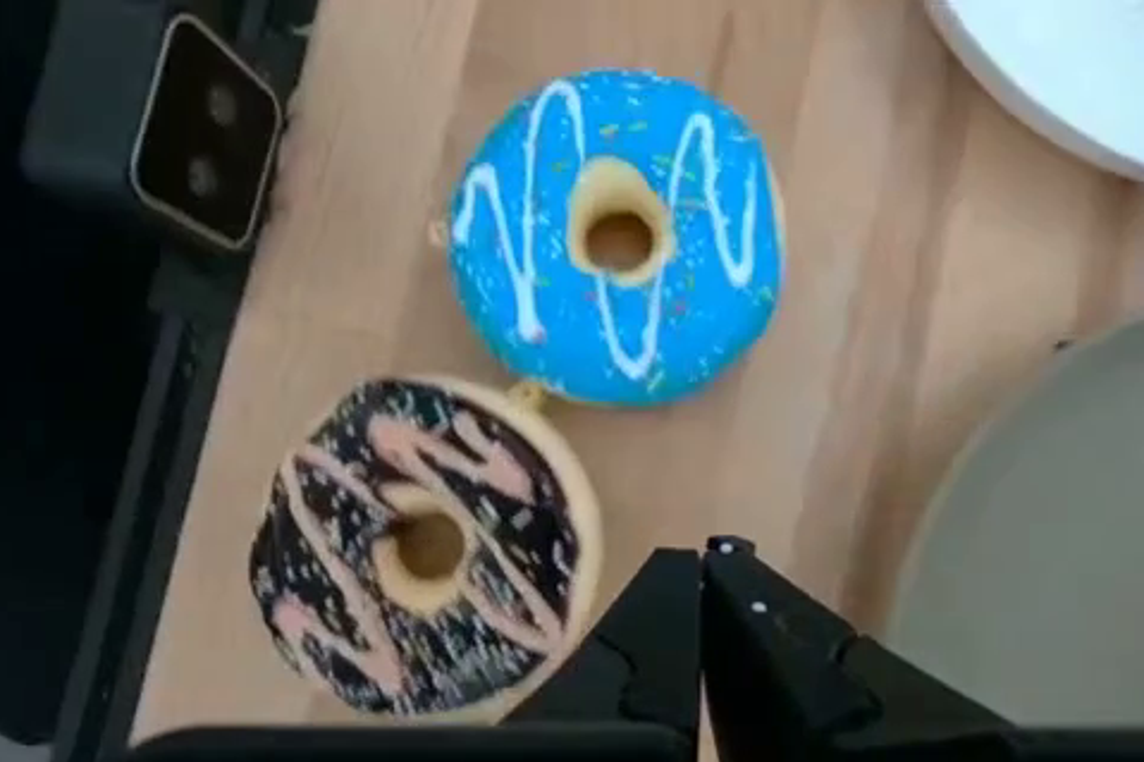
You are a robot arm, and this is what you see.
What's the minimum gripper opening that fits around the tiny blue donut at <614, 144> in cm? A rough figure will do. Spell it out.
eight centimetres
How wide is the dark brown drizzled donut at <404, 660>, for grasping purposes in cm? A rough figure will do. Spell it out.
seven centimetres
